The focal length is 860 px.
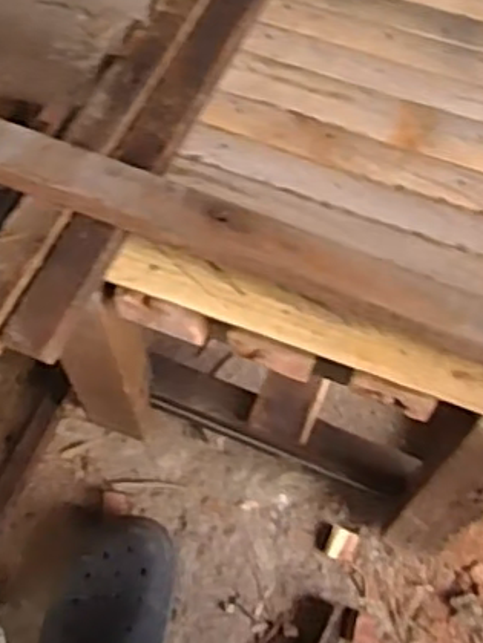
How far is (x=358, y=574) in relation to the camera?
875mm

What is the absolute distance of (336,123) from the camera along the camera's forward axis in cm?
59.2

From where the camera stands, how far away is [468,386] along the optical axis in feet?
1.678

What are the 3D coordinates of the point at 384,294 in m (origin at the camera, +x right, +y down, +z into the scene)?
(0.083, -0.016, 0.492)

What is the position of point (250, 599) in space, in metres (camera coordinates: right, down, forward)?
(0.010, 0.281, 0.870)

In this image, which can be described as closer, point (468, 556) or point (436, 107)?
point (436, 107)

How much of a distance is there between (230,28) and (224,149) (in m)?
0.096

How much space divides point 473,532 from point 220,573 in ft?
0.853

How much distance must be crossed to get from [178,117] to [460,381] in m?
0.249

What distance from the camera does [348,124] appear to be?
23.28 inches

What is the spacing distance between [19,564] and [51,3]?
72.7 centimetres

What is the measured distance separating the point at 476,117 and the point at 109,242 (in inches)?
10.41

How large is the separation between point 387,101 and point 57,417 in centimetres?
48.9

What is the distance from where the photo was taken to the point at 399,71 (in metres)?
0.604

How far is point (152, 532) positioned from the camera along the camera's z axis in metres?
0.820

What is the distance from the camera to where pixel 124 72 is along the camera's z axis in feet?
1.879

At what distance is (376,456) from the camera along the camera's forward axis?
2.592 feet

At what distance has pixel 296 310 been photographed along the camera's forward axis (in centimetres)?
52.8

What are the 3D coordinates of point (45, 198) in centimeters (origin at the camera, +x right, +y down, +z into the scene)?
(-11.6, -7.3, 51.5)
